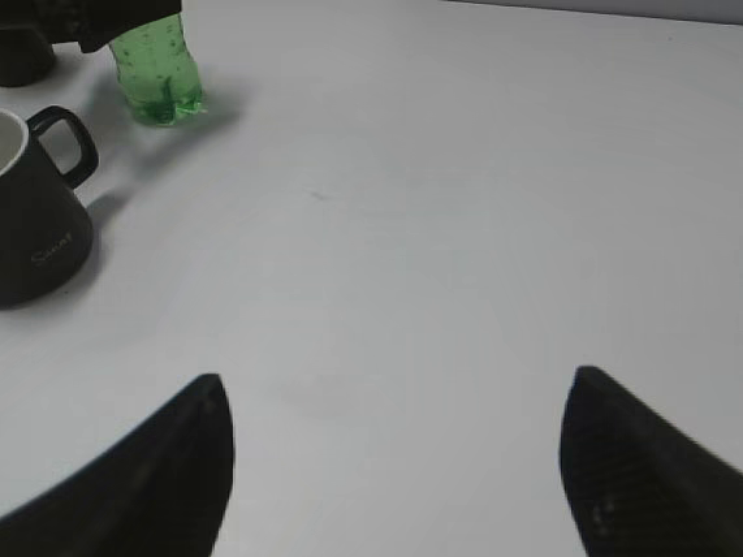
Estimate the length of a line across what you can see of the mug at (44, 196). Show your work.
Actual span ≈ 11.7 cm
Edge pixels: (44, 109), (44, 294)
Apparent span = 294 − 109 = 185 px
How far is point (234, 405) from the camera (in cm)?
35.4
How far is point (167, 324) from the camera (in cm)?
38.7
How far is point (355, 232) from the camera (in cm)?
43.6
